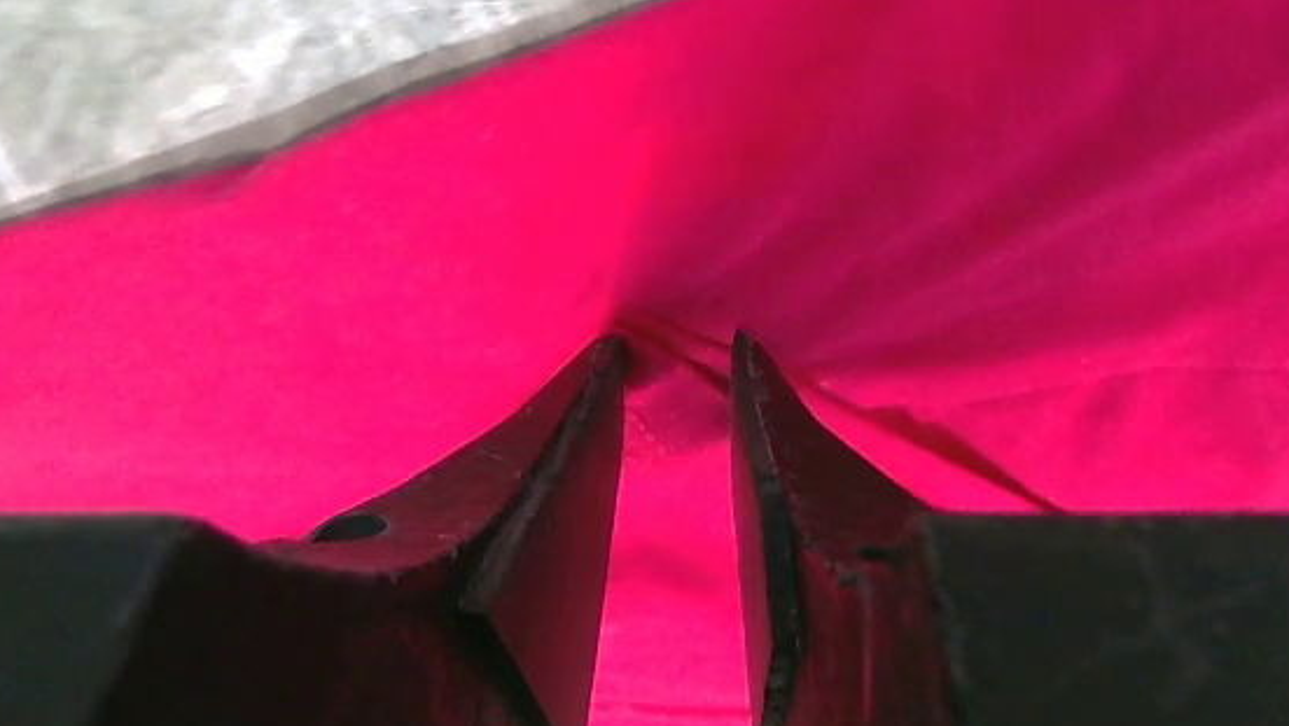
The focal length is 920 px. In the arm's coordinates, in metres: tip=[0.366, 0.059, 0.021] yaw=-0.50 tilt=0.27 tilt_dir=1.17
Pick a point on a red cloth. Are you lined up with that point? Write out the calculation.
Red cloth: pixel (1049, 159)
Going straight down, the gripper lands at: (675, 362)
Offset right in the image ≈ 0.053 m
Offset up in the image ≈ 0.039 m
Image right, in the arm's axes = (cos(yaw), sin(yaw)) = (cos(-0.50), sin(-0.50)) = (0.878, -0.479)
Image up, in the arm's axes = (-sin(yaw), cos(yaw)) = (0.479, 0.878)
Move = offset right × image right + offset up × image up = 0.053 × (0.878, -0.479) + 0.039 × (0.479, 0.878) = (0.065, 0.009) m
Target = tip + move = (0.366, 0.059) + (0.065, 0.009) = (0.431, 0.068) m
Distance to move = √(0.065² + 0.009²) = 0.066 m
Lined up (within 0.02 m)? 0.066 ≥ 0.02, so no
